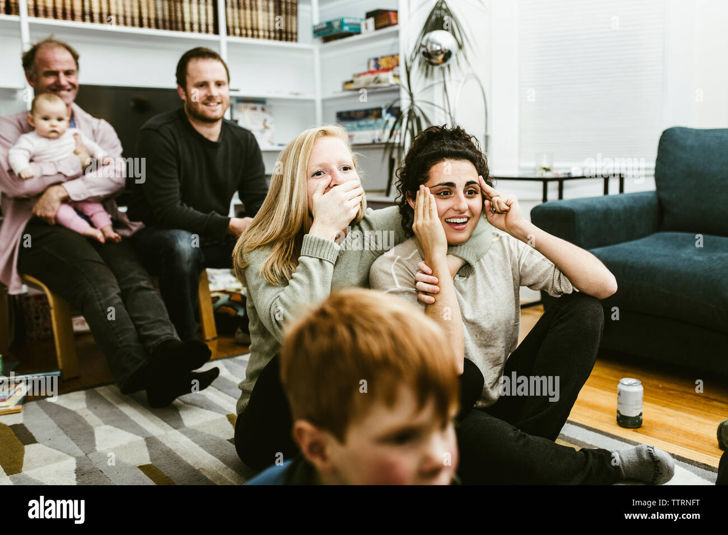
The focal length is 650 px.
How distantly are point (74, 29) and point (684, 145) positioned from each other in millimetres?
3116

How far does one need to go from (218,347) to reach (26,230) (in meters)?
0.91

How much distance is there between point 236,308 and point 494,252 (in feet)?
6.03

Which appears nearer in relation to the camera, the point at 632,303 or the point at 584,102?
the point at 632,303

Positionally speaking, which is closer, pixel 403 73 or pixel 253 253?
pixel 253 253

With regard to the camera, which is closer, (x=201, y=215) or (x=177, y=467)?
(x=177, y=467)

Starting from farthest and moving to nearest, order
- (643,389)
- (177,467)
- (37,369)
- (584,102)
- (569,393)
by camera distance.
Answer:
(584,102)
(37,369)
(643,389)
(177,467)
(569,393)

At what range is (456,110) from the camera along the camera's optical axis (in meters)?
3.85

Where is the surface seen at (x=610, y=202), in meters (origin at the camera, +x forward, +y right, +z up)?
(2.64, 1.00, 0.26)

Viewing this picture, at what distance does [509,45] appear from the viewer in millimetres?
3703

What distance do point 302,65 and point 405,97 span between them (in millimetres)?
1046

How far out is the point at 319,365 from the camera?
0.64 m

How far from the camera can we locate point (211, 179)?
2811mm

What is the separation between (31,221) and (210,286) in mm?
1245

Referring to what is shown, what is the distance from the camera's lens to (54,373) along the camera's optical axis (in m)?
2.48

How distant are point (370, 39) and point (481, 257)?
9.77ft

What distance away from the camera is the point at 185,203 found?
275cm

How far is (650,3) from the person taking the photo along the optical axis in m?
3.24

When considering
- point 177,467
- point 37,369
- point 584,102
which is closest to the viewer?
point 177,467

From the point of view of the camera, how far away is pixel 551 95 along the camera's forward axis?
3.65 m

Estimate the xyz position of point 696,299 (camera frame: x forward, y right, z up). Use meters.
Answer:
(2.10, 1.08, -0.10)

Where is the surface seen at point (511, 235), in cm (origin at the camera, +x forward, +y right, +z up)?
(157, 36, 8)

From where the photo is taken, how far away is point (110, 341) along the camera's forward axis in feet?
7.22
